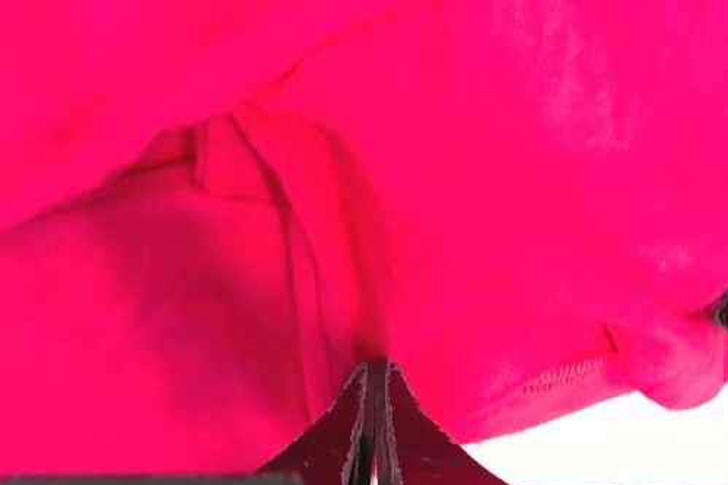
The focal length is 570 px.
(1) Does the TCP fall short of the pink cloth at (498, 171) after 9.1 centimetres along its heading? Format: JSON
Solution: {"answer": false}
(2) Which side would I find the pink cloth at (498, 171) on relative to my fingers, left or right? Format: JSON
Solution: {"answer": "right"}
